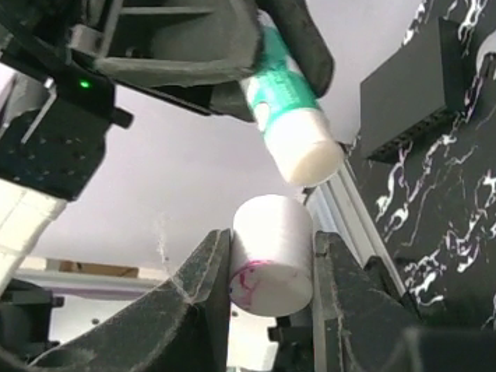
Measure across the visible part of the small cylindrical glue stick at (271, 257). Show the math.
Real span ≈ 2.8 cm
Edges: (270, 316), (273, 196)
Span in pixels = √((273 − 270)² + (316 − 196)²) = 120 px
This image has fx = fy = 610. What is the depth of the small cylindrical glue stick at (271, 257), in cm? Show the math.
Depth = focal length × real span ÷ span in pixels = 610 × 2.8 ÷ 120 = 14.2 cm
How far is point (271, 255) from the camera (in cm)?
13.1
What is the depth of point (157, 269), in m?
0.915
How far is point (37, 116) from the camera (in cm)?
32.9
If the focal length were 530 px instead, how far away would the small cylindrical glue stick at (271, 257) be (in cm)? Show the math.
Depth = focal length × real span ÷ span in pixels = 530 × 2.8 ÷ 120 = 12.4 cm
